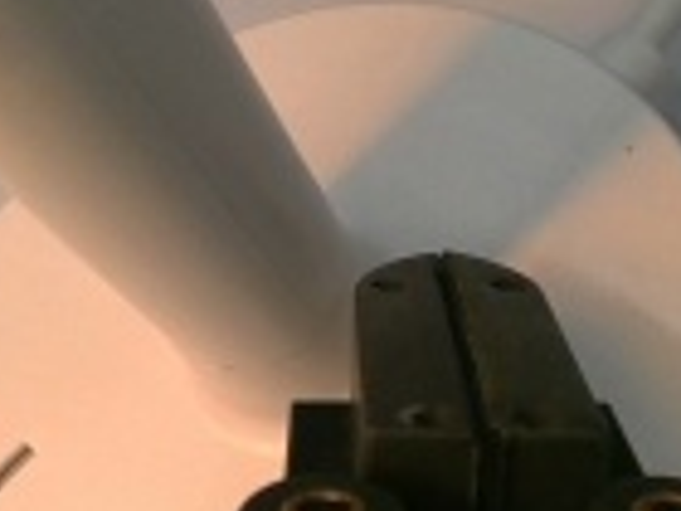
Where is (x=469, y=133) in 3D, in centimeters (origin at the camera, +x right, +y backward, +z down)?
(1.6, -13.3, -1.5)

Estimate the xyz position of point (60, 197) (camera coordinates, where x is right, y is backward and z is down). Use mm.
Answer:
(-22, -82, -5)

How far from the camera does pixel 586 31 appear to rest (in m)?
0.171

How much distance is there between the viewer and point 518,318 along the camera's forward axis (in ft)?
0.285

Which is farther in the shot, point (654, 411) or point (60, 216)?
point (654, 411)

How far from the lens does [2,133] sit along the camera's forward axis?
0.074 meters

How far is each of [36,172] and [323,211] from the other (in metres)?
0.027

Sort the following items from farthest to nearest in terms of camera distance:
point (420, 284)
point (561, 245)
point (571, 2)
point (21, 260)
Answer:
point (571, 2), point (21, 260), point (561, 245), point (420, 284)

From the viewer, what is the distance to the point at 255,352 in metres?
0.090

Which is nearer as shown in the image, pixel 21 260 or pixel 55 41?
pixel 55 41

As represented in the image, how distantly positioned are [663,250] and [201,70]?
2.45 inches

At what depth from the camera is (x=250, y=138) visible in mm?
87

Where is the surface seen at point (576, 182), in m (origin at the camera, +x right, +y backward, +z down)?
(0.028, -0.125, -0.009)

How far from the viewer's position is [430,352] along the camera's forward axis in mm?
82

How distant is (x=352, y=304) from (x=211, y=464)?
0.036 m

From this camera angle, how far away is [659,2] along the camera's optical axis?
15.3 cm

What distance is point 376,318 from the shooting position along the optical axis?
0.088 m

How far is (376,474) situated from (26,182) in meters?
0.034

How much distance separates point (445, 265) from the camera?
9.7 cm

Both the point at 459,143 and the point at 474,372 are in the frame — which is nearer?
the point at 474,372

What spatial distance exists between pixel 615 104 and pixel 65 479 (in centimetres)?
8.0

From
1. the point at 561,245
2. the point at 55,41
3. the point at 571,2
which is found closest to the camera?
the point at 55,41
